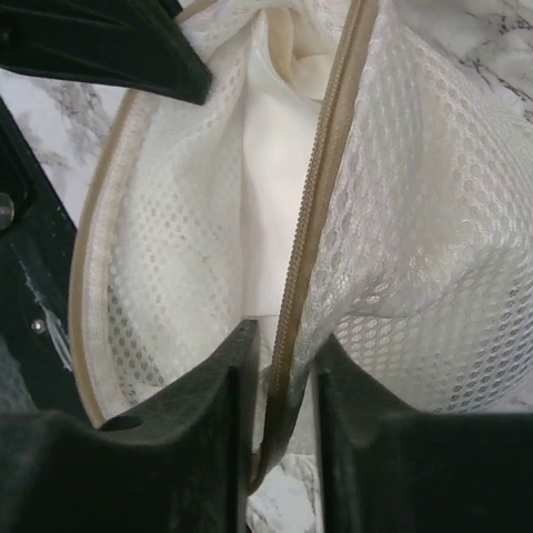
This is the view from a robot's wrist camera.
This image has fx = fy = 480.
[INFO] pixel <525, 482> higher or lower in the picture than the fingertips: lower
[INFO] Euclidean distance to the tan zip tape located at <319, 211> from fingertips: 2.0 inches
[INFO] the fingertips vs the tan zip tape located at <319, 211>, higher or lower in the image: lower
